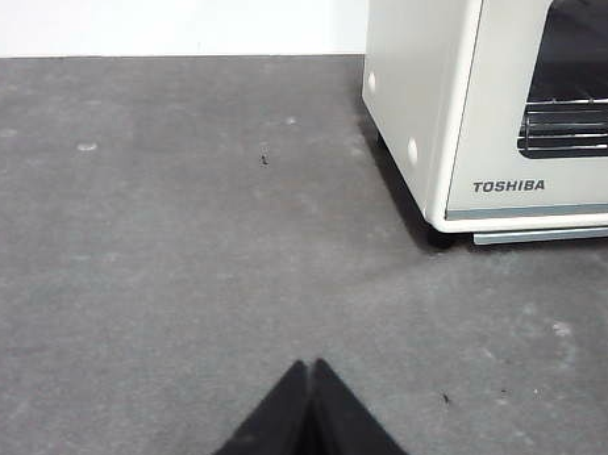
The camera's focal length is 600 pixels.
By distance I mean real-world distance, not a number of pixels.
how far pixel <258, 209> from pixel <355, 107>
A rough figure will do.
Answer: 216 mm
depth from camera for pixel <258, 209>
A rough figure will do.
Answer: 420 mm
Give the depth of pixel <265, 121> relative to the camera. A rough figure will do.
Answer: 556 mm
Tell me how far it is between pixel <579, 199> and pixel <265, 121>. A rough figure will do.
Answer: 297 mm
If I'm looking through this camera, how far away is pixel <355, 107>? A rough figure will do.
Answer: 589 mm
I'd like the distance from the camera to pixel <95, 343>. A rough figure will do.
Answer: 304 mm
